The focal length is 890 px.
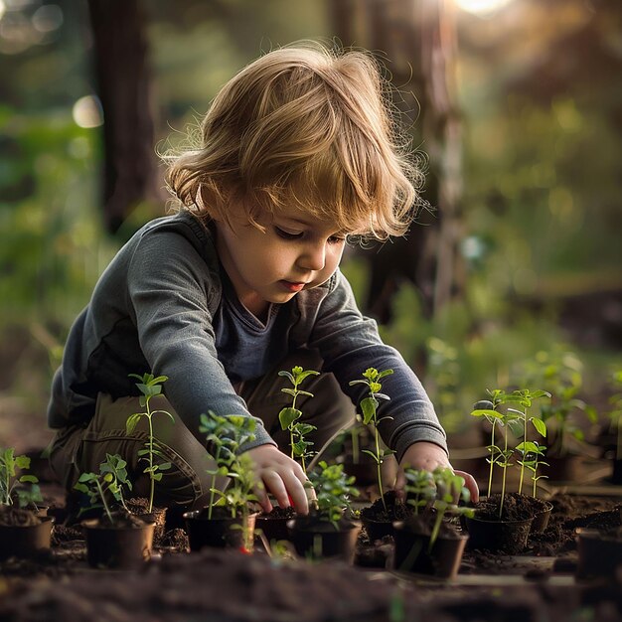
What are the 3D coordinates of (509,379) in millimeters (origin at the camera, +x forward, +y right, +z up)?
(4781, 1071, -368)

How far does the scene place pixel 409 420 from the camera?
2574 mm

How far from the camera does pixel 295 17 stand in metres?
12.0

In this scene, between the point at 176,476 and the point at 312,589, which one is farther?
the point at 176,476

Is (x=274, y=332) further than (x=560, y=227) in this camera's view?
No

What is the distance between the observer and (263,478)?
2053 millimetres

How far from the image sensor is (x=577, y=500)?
3.10m

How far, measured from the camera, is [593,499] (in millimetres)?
3172

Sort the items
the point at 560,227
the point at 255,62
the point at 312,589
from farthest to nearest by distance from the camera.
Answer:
the point at 560,227 > the point at 255,62 > the point at 312,589

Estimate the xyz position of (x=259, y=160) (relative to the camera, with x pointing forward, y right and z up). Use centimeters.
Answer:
(257, -15, 44)

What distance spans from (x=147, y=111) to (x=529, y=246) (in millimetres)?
7799

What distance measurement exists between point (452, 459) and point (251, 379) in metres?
1.05

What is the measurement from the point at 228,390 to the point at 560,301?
31.6 ft

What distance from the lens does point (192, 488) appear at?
2.63 meters

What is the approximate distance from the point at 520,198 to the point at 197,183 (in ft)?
14.3

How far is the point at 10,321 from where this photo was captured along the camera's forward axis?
7.29 m

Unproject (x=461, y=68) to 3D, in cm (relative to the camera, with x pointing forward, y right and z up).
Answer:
(1327, 226, 364)

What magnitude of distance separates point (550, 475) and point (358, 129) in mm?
1666

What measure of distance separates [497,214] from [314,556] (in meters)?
4.15

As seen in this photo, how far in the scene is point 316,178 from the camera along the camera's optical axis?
99.6 inches

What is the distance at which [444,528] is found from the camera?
6.77ft

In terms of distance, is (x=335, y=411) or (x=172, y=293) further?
(x=335, y=411)

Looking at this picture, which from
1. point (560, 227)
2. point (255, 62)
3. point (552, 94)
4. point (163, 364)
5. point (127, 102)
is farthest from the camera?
point (560, 227)
